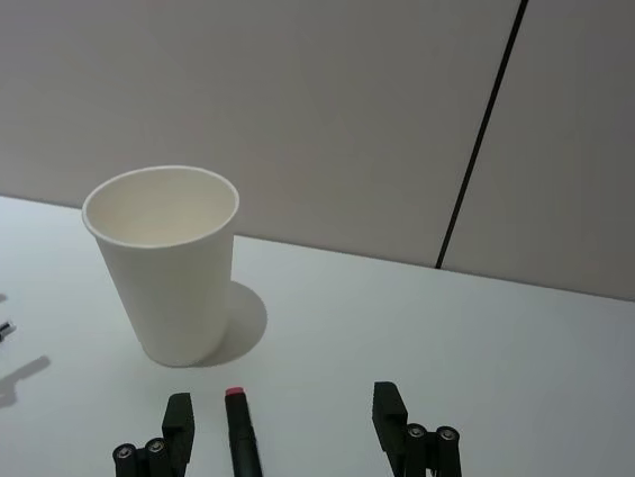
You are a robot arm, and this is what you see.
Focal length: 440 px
how long is the thing, the cup at (159, 222)
Answer in a sentence. The estimate for the length of the cup at (159, 222) is 12.1 centimeters.
